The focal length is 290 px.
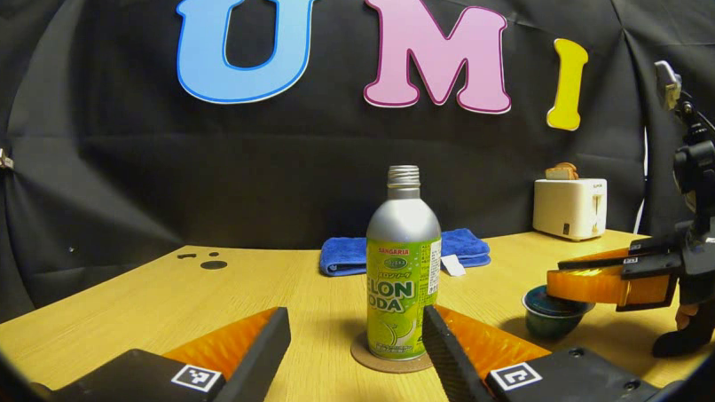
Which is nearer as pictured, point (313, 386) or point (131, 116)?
point (313, 386)

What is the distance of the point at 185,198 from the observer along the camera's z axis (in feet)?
1.752

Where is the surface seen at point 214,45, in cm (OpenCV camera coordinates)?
(-29.6, -35.4, 44.4)

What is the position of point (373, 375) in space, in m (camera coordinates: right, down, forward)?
(0.015, 0.179, 0.209)

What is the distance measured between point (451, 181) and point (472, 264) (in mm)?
226

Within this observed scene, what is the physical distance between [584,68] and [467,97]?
0.534 metres

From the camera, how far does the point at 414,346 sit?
0.223m

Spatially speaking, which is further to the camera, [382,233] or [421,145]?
[421,145]

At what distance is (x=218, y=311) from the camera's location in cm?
31.6

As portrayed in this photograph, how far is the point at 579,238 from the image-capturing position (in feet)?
1.823

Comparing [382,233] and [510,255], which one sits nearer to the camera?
[382,233]

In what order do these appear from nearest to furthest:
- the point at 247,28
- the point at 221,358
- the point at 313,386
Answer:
1. the point at 221,358
2. the point at 313,386
3. the point at 247,28

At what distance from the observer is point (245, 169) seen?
0.537m

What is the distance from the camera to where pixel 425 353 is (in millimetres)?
234

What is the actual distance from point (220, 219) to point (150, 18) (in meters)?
0.587

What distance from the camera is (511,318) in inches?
11.32

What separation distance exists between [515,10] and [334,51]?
544 millimetres

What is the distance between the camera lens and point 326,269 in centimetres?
47.4

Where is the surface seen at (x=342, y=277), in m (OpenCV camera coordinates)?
(-0.025, 0.149, 0.471)

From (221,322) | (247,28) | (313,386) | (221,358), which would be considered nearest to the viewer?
(221,358)

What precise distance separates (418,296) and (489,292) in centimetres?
22.9

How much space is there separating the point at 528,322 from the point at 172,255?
64.4 cm

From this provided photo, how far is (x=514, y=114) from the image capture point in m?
0.597
